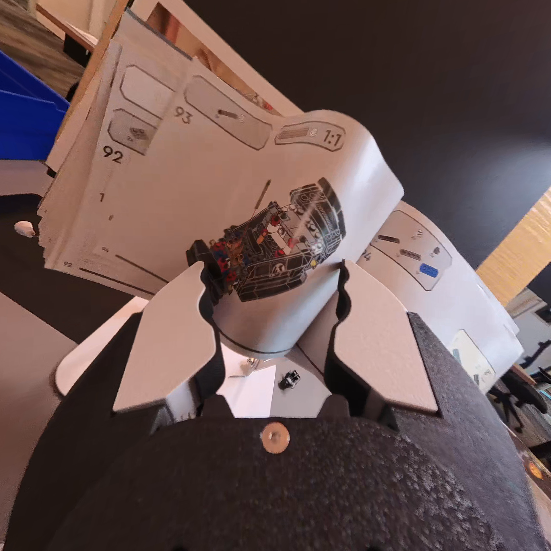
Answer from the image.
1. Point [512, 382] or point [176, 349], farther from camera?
point [512, 382]
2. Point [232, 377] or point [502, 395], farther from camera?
point [502, 395]
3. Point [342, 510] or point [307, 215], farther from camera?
point [307, 215]
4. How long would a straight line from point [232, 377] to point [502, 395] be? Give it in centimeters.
410.2 cm
